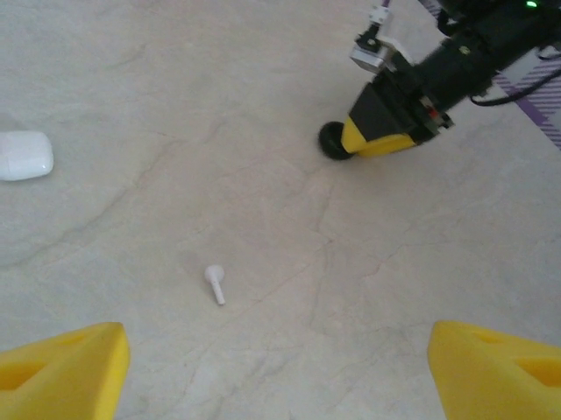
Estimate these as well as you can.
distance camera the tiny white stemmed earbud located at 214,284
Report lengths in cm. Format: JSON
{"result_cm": 27.9}
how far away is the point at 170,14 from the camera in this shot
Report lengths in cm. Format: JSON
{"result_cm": 45.2}
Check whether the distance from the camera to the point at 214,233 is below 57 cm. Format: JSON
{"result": true}
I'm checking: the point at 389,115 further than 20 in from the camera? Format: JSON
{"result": false}
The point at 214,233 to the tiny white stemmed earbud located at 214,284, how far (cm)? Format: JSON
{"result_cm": 5.1}
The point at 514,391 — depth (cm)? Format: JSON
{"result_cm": 6.2}
